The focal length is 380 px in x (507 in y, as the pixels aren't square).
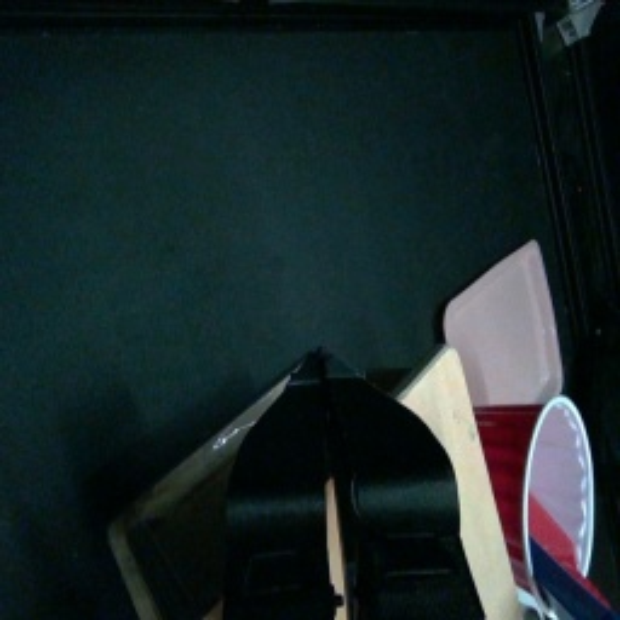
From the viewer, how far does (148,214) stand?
207 millimetres

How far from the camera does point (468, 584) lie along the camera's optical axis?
67mm

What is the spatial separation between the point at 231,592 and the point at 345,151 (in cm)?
25.5

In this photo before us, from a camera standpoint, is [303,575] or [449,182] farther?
[449,182]

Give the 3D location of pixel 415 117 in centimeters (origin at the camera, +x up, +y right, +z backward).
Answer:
(12.7, 9.2, -33.0)

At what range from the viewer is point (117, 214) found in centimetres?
19.8

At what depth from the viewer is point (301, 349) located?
25.4cm

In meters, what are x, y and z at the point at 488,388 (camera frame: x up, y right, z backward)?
(-0.056, 0.168, -0.357)

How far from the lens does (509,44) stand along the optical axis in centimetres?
42.9

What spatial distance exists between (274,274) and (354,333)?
0.071 meters

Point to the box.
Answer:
(437,400)

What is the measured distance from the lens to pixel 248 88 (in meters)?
0.243

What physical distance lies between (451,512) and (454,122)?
0.350 metres

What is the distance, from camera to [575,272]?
460 millimetres

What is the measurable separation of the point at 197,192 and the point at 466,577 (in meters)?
0.201

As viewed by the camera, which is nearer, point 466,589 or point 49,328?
point 466,589

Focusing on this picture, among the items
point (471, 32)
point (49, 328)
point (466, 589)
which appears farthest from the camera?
point (471, 32)

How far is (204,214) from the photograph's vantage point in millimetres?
224
